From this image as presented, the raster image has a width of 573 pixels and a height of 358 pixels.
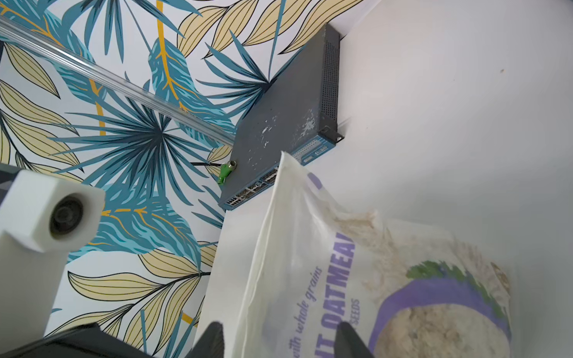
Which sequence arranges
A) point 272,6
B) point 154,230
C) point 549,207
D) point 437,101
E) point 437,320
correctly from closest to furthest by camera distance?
point 437,320, point 549,207, point 437,101, point 272,6, point 154,230

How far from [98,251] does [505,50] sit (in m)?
0.873

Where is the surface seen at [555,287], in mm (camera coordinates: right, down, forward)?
(187, 71, 187)

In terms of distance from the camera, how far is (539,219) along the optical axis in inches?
8.17

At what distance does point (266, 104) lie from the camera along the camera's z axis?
0.721 meters

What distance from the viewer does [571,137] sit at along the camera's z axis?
210 millimetres

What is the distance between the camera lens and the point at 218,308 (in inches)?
24.54

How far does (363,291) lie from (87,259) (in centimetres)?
77.0

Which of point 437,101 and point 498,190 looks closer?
point 498,190

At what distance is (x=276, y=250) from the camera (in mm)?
117

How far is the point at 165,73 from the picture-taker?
77.4cm

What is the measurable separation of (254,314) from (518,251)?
0.731 ft

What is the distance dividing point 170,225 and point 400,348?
2.579 feet

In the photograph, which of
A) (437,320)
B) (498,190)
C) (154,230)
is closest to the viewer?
(437,320)

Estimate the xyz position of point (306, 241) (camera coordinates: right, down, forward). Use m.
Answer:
(0.010, 0.029, 0.128)

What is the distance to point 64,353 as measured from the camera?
106 millimetres

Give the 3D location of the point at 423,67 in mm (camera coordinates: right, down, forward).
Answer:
(184, -139, 361)

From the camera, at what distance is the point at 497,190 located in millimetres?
238

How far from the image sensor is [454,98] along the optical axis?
307 millimetres

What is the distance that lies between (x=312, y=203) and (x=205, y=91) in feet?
2.545

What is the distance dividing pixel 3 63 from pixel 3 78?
0.137 feet

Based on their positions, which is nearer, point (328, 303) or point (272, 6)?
point (328, 303)
